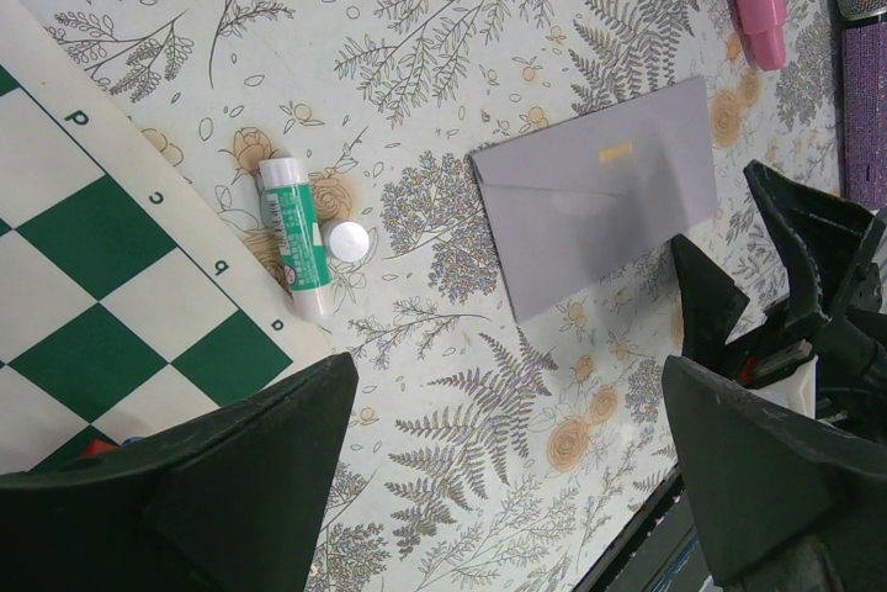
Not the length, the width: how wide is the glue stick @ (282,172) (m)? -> 0.018 m
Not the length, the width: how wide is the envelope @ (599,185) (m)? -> 0.109 m
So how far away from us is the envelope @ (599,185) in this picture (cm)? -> 36.5 cm
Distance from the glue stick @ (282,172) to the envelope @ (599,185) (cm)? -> 21.0 cm
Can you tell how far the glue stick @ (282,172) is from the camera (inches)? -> 9.1 in
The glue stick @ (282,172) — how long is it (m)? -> 0.076 m
